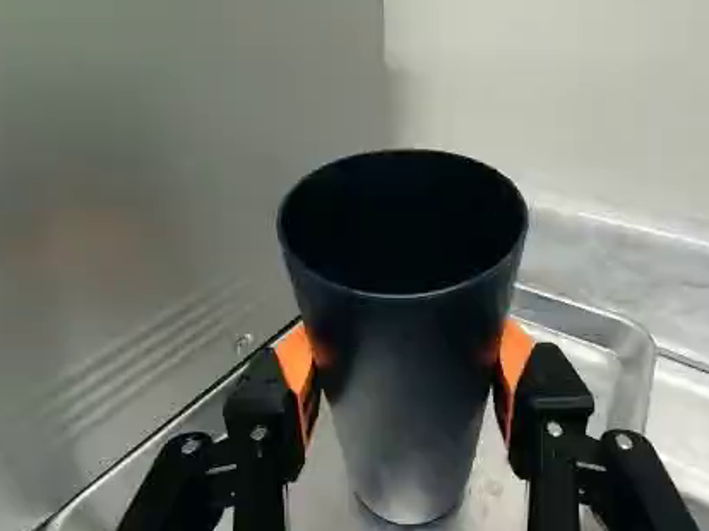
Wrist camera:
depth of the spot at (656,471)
About 4.0 inches
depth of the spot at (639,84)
About 10.4 inches
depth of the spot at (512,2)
About 11.5 inches
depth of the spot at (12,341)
About 7.0 inches
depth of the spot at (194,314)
About 9.8 inches
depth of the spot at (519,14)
About 11.5 inches
